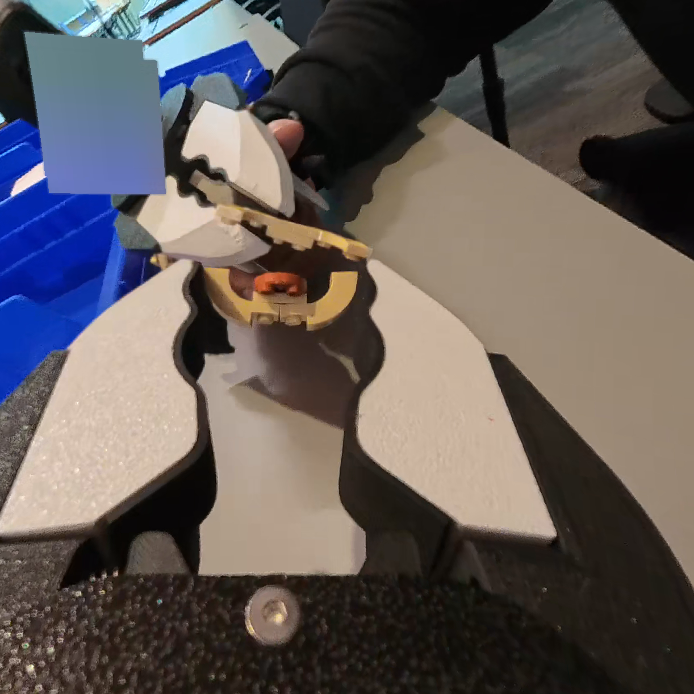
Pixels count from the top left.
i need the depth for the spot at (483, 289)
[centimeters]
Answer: around 24.7cm
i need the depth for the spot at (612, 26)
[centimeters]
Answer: around 197.9cm
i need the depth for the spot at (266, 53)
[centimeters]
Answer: around 102.1cm
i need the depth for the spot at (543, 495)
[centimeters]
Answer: around 7.3cm
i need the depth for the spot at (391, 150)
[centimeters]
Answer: around 37.1cm
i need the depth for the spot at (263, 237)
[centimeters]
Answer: around 14.3cm
